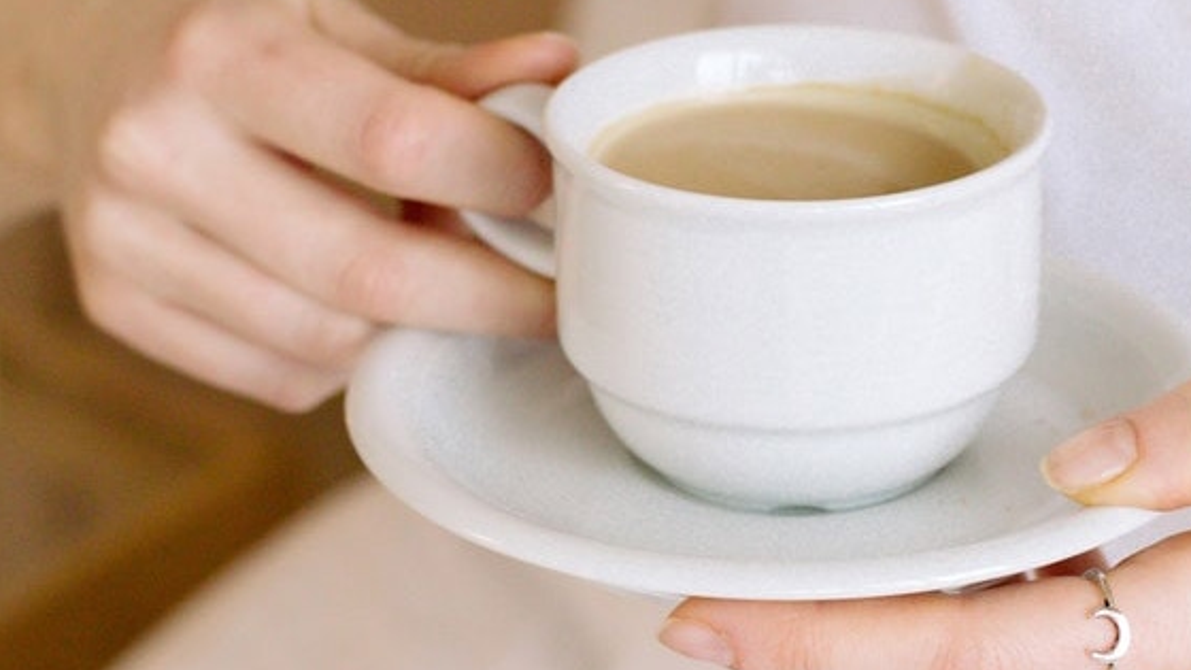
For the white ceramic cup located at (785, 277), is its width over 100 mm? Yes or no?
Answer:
No.
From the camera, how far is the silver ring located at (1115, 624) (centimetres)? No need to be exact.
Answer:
Approximately 45 cm.
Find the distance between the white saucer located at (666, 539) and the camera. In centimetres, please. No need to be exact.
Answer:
Approximately 47 cm.
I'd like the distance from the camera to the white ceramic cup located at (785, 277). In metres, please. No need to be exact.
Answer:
Approximately 0.45 m.
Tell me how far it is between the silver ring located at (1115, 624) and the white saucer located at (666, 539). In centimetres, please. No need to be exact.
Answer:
Approximately 7 cm.
